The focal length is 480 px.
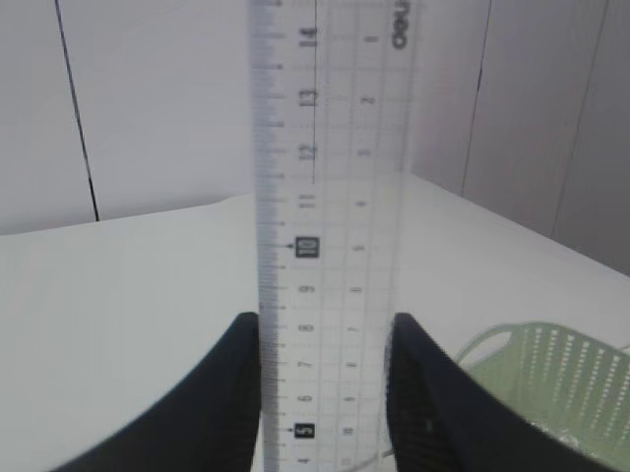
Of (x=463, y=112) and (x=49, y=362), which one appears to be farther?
(x=463, y=112)

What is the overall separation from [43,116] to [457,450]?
2.649 feet

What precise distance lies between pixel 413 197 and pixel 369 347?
824mm

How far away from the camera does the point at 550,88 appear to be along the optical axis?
1122 millimetres

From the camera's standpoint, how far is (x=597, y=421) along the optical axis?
1.293 feet

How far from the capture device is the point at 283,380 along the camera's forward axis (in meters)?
0.118

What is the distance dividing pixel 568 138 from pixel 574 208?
18.7 cm

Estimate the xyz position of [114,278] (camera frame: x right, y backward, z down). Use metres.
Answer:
(-0.262, -0.633, 0.077)

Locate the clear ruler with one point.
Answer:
(330,196)

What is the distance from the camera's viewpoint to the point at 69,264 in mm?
665

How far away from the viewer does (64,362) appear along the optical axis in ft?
1.598

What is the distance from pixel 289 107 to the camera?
0.094 metres

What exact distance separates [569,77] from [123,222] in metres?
1.019

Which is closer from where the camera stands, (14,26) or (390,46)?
(390,46)

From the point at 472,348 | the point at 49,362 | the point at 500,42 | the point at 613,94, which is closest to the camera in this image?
the point at 472,348

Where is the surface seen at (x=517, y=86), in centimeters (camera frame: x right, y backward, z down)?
(44.4, -107.6, -29.5)

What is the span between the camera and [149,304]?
0.582 meters

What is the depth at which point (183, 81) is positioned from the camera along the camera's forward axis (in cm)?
79.3
